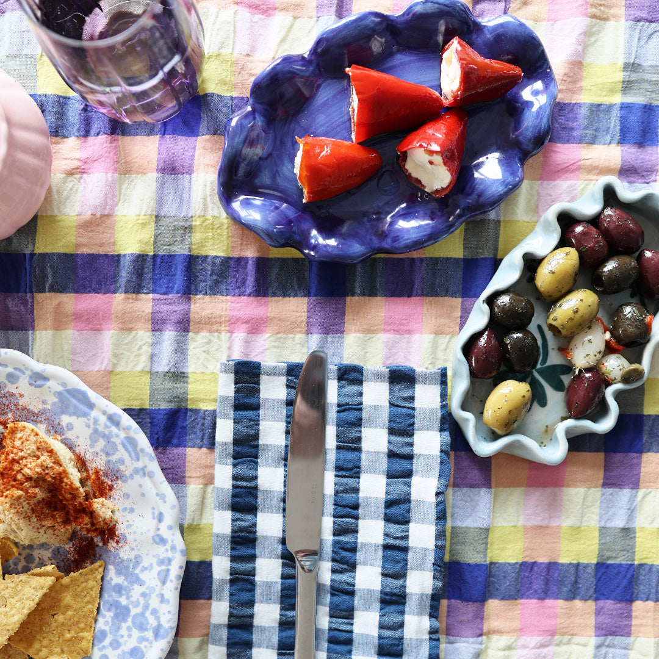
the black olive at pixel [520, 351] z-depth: 48.0 cm
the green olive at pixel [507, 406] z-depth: 47.9 cm
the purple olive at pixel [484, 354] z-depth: 48.0 cm
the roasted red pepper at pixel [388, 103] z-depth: 47.2 cm
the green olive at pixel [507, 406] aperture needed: 2.1 cm
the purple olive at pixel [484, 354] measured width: 1.8 cm
